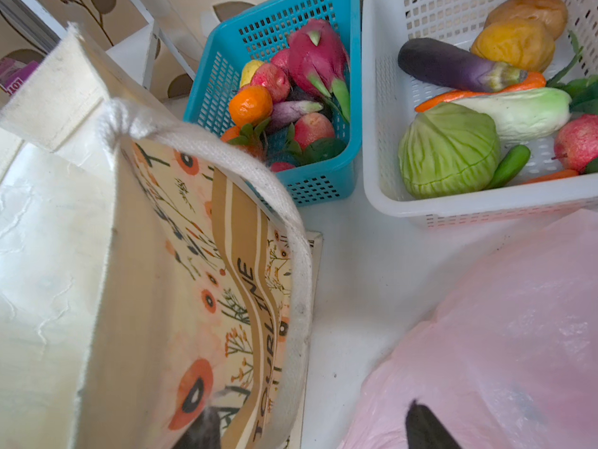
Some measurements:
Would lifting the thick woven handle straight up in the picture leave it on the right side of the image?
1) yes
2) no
2) no

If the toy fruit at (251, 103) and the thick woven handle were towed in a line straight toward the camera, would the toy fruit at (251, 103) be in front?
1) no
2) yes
1) no

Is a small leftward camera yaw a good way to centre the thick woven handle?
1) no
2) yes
2) yes

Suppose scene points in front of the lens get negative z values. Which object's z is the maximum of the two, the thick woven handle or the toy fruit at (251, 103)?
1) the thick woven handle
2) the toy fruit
1) the thick woven handle

